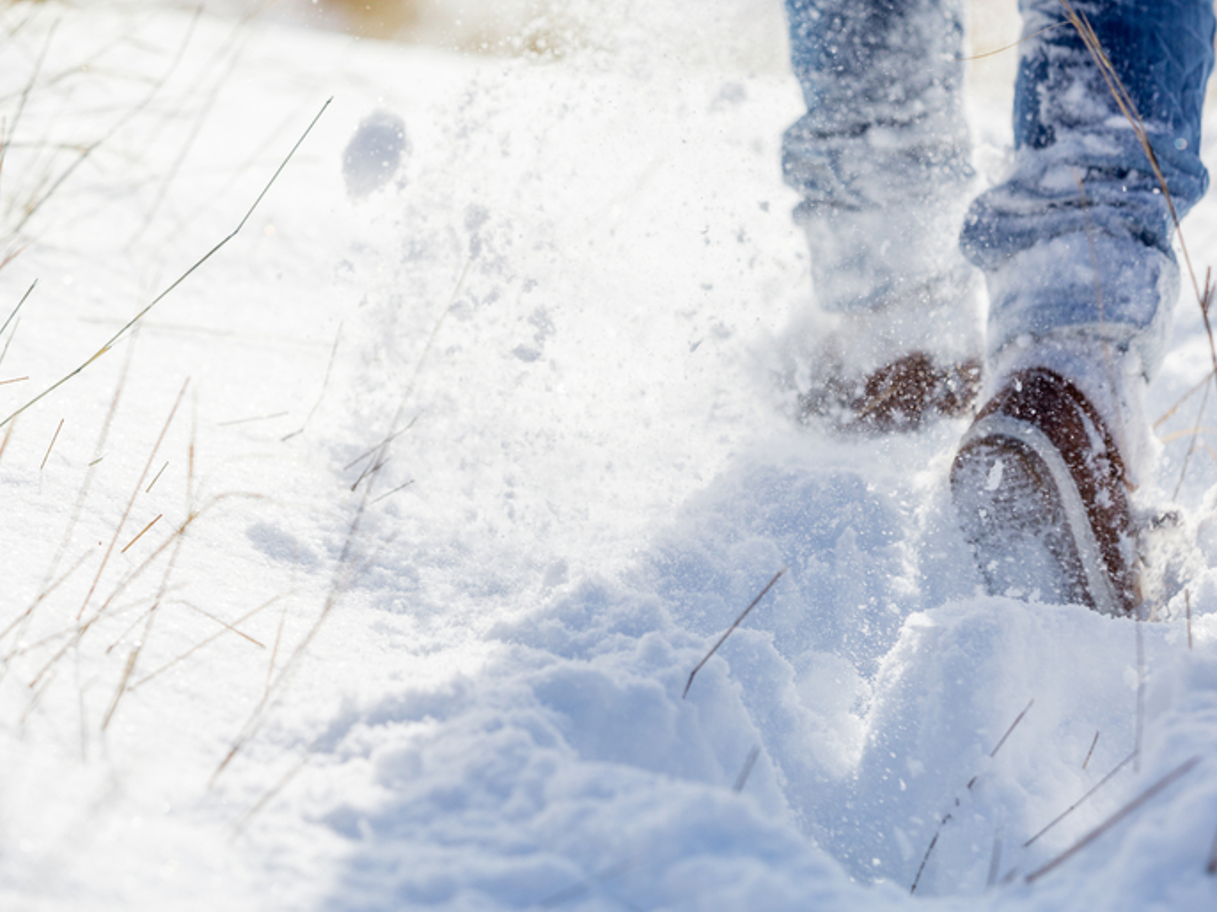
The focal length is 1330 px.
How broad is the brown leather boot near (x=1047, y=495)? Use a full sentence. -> The width of the brown leather boot near (x=1047, y=495) is 11.7 cm.
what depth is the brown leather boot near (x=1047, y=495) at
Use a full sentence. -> The distance between the camera and the brown leather boot near (x=1047, y=495) comes out to 88.6 cm.
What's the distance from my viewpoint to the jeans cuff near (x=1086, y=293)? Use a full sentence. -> The jeans cuff near (x=1086, y=293) appears at a camera distance of 95.5 cm.
